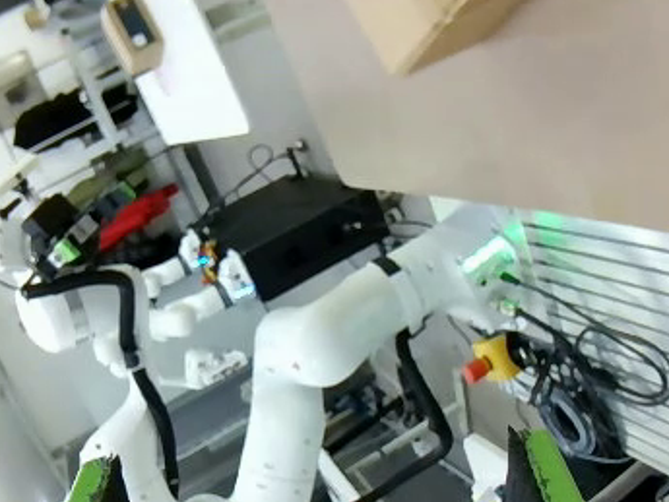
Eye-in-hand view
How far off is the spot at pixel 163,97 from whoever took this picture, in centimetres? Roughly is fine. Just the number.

225

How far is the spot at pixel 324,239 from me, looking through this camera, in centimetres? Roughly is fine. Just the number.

287

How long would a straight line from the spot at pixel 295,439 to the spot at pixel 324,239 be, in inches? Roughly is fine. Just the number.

75

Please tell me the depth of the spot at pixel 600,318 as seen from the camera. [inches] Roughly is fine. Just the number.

36

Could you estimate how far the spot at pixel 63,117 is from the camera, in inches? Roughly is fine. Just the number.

199

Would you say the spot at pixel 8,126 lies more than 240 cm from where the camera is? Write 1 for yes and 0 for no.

1

